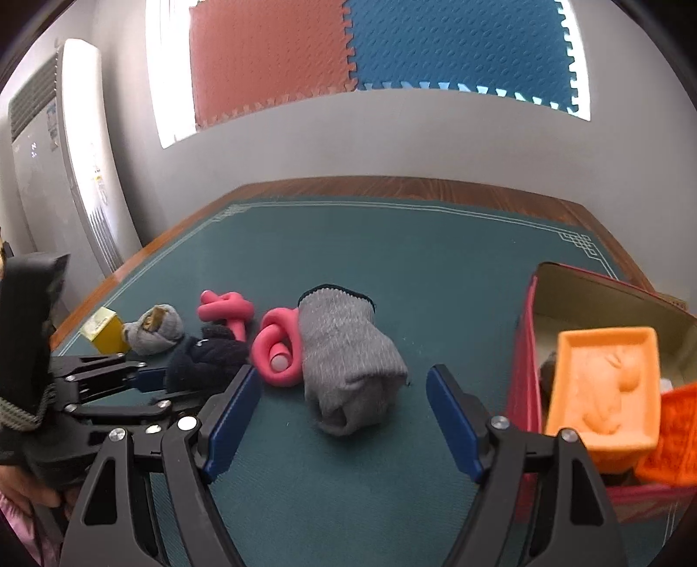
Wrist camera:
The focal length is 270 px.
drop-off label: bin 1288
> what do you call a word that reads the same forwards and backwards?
A word that reads the same in both directions is called a palindrome.
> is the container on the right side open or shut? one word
open
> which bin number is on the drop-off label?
The drop-off label says bin 1288.
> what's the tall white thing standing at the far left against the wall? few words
a floor-standing air conditioner
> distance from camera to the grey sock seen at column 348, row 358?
approximately 134 mm
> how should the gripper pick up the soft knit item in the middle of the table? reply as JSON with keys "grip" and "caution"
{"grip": "close the jaws gently around the thick bundled part", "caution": "lift slowly so it doesn't unroll"}
